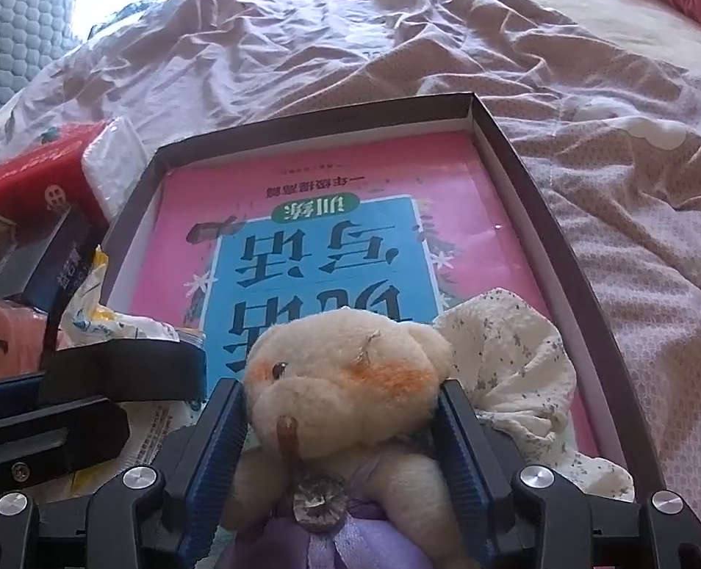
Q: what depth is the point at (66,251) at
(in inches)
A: 8.1 in or so.
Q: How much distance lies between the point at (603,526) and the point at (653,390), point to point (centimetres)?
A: Roughly 11.0 cm.
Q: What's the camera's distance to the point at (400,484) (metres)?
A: It's roughly 0.094 m from the lens.
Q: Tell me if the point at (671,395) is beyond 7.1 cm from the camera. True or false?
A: true
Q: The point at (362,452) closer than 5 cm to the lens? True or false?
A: false
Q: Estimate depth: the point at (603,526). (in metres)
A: About 0.064 m.
